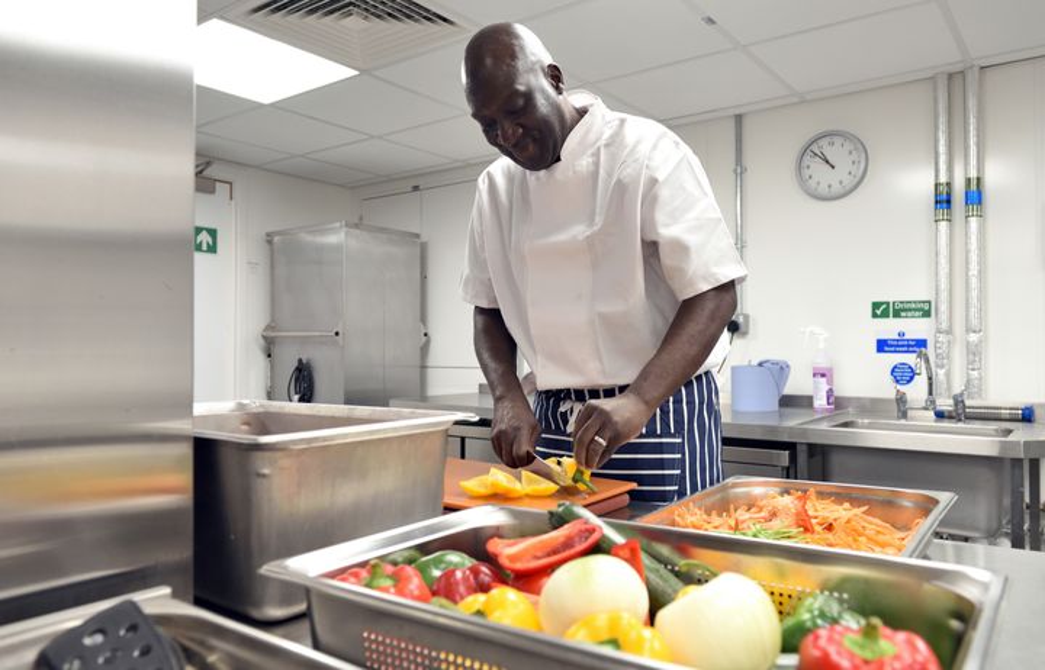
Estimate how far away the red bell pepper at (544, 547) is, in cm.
76.0
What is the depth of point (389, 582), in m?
0.679
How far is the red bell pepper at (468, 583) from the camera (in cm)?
72.0
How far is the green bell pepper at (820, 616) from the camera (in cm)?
60.6
